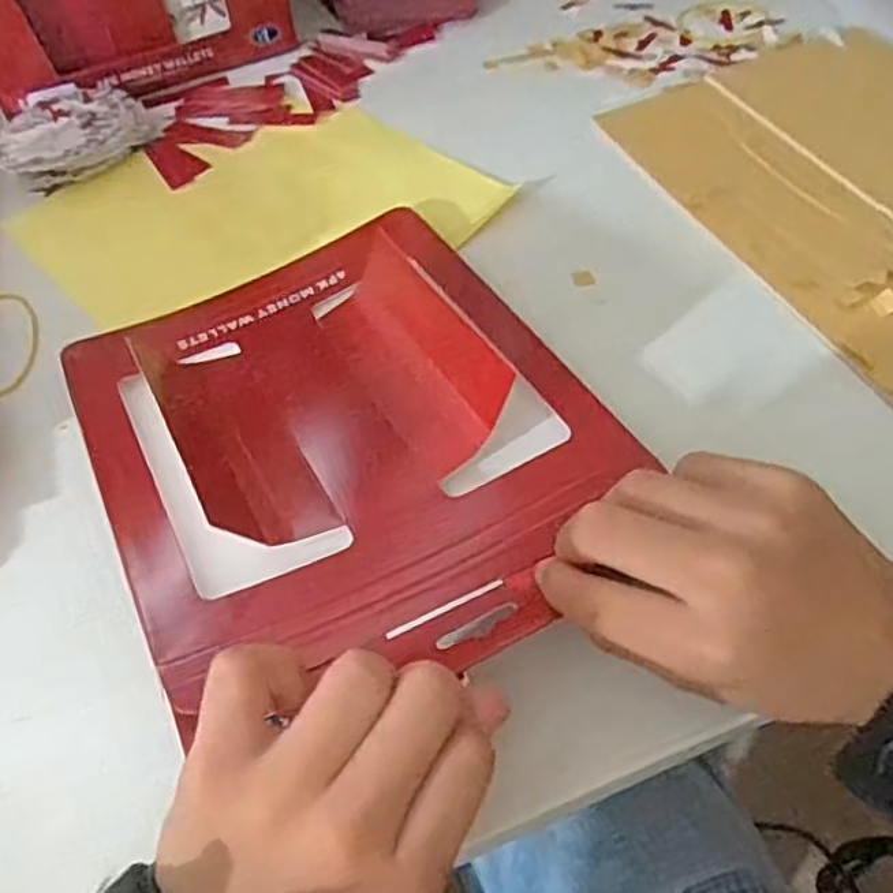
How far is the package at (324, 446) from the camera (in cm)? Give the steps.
Edges: (151, 662), (655, 456)
Real span: about 22.8 cm
Span in the image = sqrt((655 - 151)^2 + (662 - 456)^2) = 544 px
Focal length: about 800 px
Distance = focal length * real span / span in the image = 800 * 22.8 / 544 = 33.5 cm
